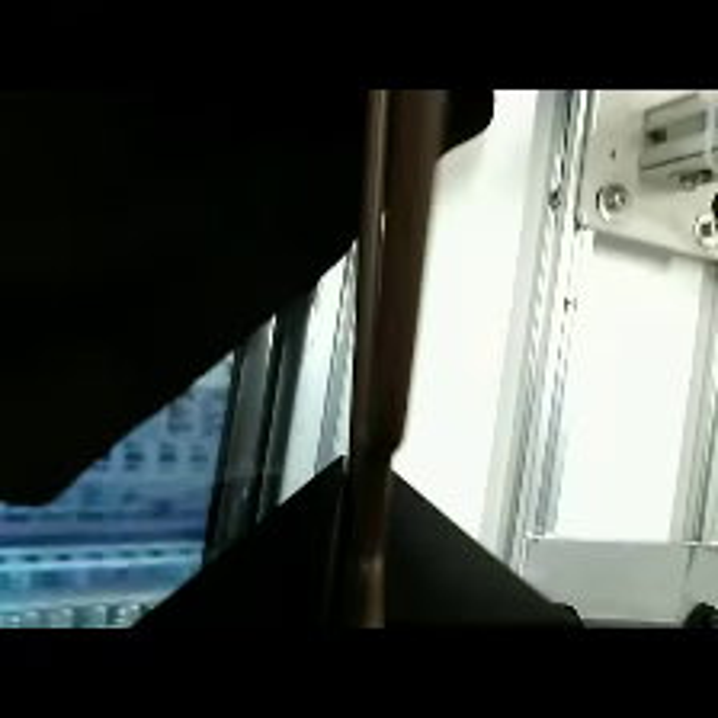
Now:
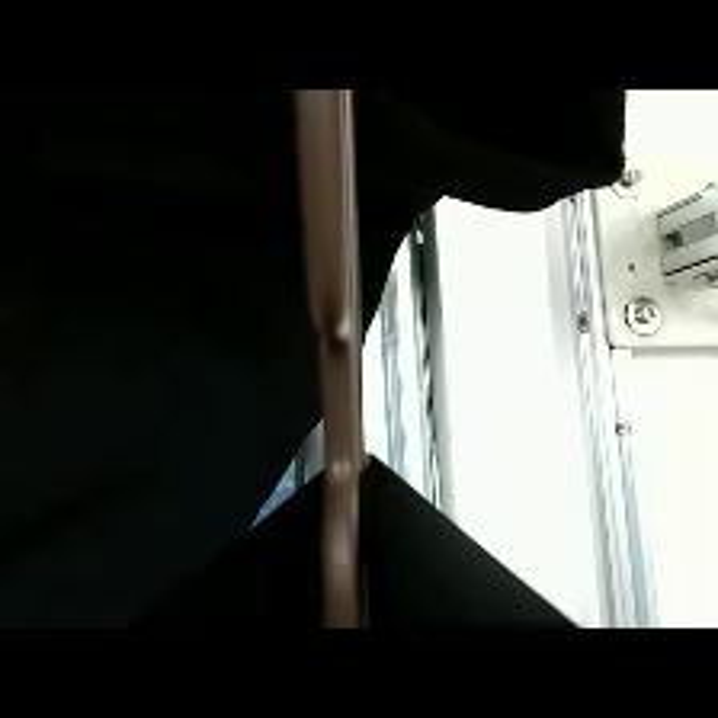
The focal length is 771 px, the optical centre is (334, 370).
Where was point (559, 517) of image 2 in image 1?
[493, 374]
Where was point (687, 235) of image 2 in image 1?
[671, 132]
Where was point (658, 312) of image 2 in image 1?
[627, 202]
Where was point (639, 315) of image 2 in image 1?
[609, 201]
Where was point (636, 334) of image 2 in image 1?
[602, 219]
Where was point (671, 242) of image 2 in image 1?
[652, 139]
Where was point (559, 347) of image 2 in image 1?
[528, 216]
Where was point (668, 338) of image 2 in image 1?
[630, 229]
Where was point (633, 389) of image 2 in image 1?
[586, 270]
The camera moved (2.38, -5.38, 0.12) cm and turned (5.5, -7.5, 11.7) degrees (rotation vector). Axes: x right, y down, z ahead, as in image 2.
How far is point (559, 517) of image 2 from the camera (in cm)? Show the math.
Same point in image 1: (493, 374)
Lens distortion: small
Corrected for the turn = (493, 374) rotated by (-5.5, 7.5, -11.7) degrees = (607, 405)
Parallax in y = 405 - 517 = -112 px
Pixels from centre = 405 - 370 = 35 px
Depth = (focal length · move down - pixels from centre · move ahead) / parallax = (771 · (-5.38) - 35 · 0.12) / (-112) = (-4147.98 - 4.2) / (-112) = -4152.18 / (-112) = 37.1 cm
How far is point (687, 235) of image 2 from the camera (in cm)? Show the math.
Same point in image 1: (671, 132)
Lens distortion: small
Corrected for the turn = (671, 132) rotated by (-5.5, 7.5, -11.7) degrees = (735, 123)
Parallax in y = 123 - 235 = -112 px
Pixels from centre = 123 - 370 = -247 px
Depth = (focal length · move down - pixels from centre · move ahead) / parallax = (771 · (-5.38) - (-247) · 0.12) / (-112) = (-4147.98 - (-29.64)) / (-112) = -4118.34 / (-112) = 36.8 cm
